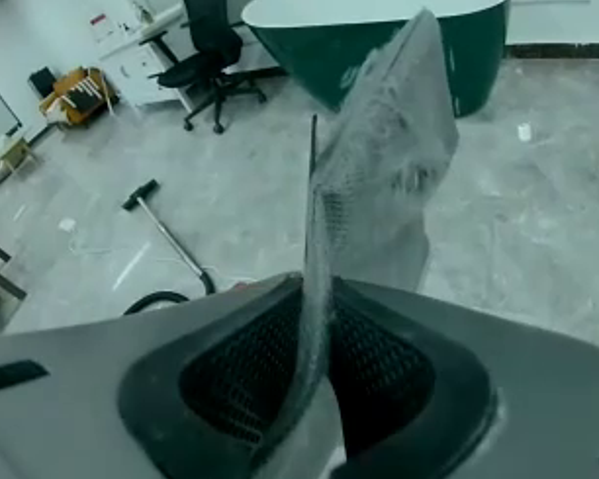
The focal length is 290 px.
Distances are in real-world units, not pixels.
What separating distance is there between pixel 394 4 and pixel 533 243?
124.9 cm

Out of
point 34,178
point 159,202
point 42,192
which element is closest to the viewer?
point 159,202

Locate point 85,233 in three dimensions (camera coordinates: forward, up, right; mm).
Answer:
(1776, -45, -1408)

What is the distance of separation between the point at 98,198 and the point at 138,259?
0.957m

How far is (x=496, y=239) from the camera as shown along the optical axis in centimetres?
85.5

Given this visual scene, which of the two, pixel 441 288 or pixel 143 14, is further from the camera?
pixel 143 14

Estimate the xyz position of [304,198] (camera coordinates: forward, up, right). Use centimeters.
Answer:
(127.6, 17.3, 2.1)

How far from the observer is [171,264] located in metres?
1.332

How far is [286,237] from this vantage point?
1195 mm

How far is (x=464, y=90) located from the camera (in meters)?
1.018

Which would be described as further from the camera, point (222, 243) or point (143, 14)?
point (143, 14)

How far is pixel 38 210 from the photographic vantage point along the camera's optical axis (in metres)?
2.357

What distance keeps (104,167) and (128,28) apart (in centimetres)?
153.2

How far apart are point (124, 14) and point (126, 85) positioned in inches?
30.68

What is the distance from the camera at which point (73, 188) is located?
2301mm

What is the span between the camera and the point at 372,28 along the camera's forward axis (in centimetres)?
87.2

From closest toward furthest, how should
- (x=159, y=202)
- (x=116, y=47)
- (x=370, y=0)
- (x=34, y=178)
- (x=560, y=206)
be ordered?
(x=560, y=206)
(x=370, y=0)
(x=159, y=202)
(x=116, y=47)
(x=34, y=178)

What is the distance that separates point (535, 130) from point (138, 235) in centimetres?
199.0

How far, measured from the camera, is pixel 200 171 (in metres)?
1.693

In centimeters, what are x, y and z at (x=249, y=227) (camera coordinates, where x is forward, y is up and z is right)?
(129.5, 4.6, -21.5)

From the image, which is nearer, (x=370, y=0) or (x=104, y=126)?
(x=370, y=0)

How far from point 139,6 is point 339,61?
2.366 metres

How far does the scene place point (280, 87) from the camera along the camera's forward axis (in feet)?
6.486
